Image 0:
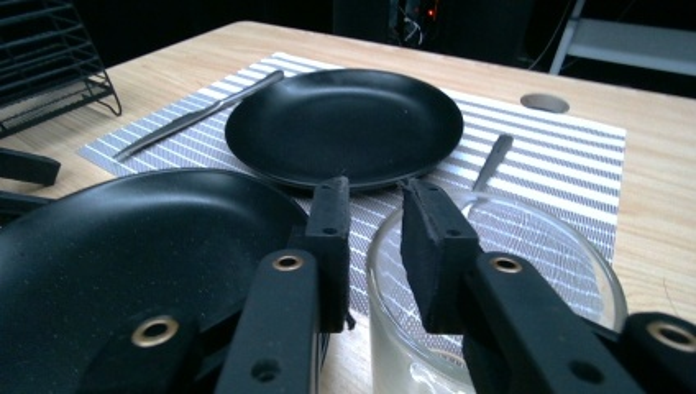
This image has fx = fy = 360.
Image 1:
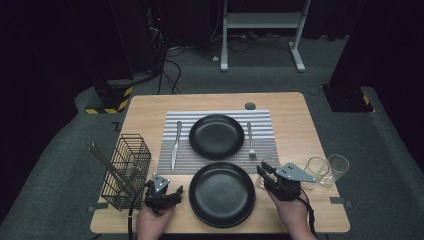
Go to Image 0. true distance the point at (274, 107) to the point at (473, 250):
32.8 cm.
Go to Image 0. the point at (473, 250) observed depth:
7.2 cm.
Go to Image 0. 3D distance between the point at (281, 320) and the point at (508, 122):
35.9 cm.
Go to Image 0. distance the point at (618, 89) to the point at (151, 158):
50.9 cm.
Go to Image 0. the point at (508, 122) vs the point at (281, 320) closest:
The point at (281, 320).
